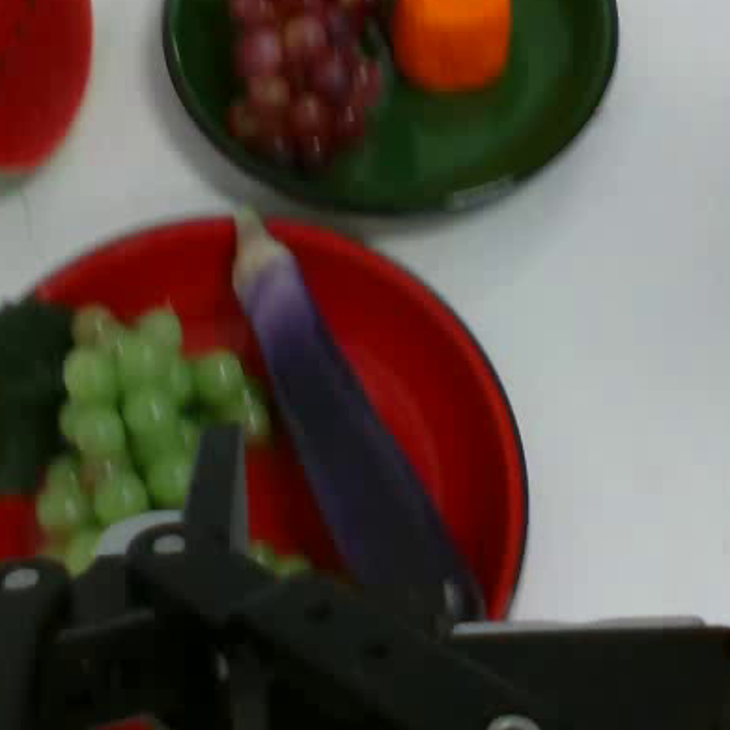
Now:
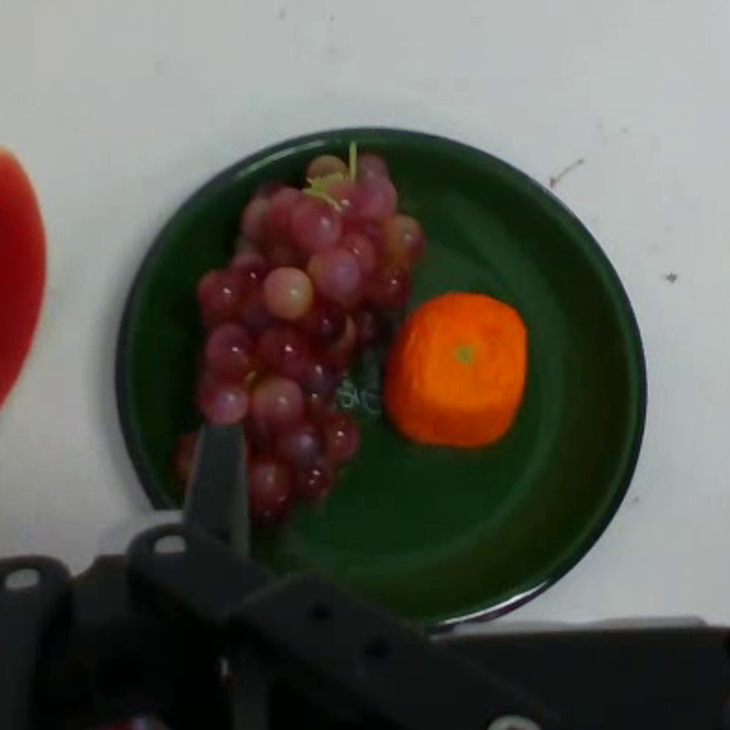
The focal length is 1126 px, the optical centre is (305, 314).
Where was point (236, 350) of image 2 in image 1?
[263, 2]
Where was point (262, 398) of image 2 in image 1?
[292, 37]
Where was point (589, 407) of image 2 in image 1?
[570, 30]
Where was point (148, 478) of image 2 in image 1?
[212, 130]
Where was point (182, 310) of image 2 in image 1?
[210, 15]
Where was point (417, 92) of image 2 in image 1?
out of view
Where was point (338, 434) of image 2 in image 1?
[362, 73]
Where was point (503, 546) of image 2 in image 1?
[519, 144]
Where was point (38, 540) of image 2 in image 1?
[126, 212]
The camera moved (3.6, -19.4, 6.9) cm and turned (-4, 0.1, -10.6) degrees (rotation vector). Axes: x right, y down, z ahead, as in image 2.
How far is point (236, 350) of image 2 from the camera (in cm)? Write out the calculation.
Same point in image 1: (263, 2)
Lens distortion: small
Corrected for the turn = (263, 2) rotated by (4, -0.1, 10.6) degrees = (327, -87)
Shift in y = -87 - 350 = -437 px
Pixels from centre = -87 - 314 = -401 px
Depth = (focal length × move down - pixels from centre × move ahead) / shift = (1126 × (-19.4) - (-401) × 6.9) / (-437) = (-21844.4 - (-2766.9)) / (-437) = -19077.5 / (-437) = 43.7 cm
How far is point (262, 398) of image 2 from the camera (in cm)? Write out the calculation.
Same point in image 1: (292, 37)
Lens distortion: small
Corrected for the turn = (292, 37) rotated by (4, -0.1, 10.6) degrees = (349, -45)
Shift in y = -45 - 398 = -443 px
Pixels from centre = -45 - 314 = -359 px
Depth = (focal length × move down - pixels from centre × move ahead) / shift = (1126 × (-19.4) - (-359) × 6.9) / (-443) = (-21844.4 - (-2477.1)) / (-443) = -19367.3 / (-443) = 43.7 cm
